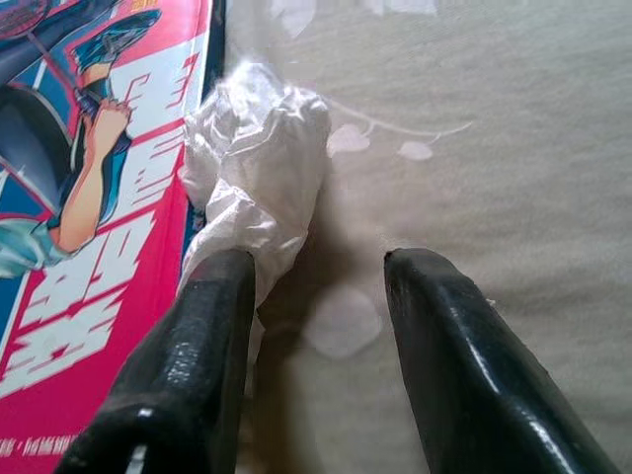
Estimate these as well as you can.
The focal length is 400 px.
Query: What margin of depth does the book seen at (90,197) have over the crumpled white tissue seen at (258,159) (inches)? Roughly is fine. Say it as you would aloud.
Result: One inch.
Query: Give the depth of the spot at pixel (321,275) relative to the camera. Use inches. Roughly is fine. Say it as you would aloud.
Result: Five inches.
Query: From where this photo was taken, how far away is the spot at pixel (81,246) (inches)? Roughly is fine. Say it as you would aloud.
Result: Five inches.
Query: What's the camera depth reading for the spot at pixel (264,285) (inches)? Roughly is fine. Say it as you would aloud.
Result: Four inches.
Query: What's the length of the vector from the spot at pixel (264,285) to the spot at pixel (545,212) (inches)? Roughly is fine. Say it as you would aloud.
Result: Three inches.
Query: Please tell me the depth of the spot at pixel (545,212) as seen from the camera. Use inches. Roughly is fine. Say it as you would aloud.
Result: Five inches.
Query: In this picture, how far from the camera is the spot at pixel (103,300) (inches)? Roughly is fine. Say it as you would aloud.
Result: Five inches.
